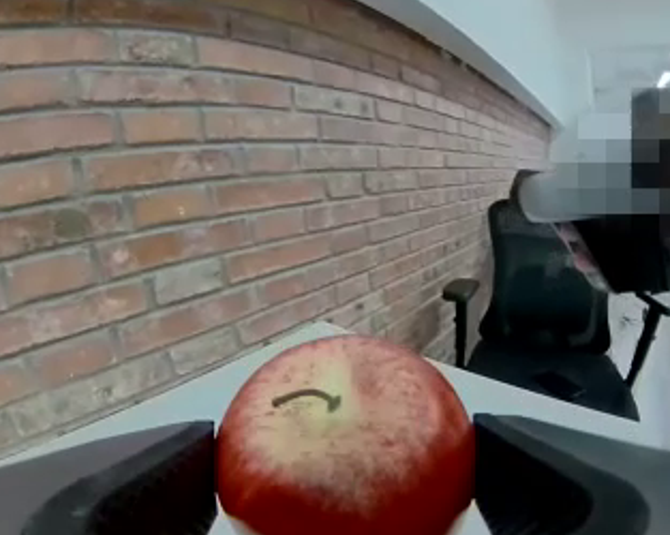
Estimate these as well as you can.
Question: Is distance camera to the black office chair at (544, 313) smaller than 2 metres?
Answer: Yes.

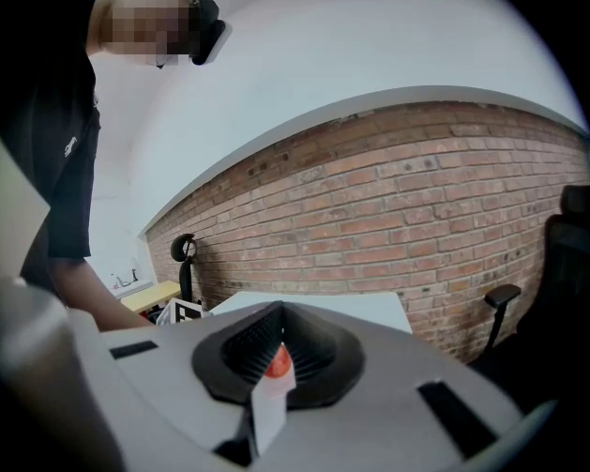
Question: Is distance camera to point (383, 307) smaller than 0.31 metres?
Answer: No.

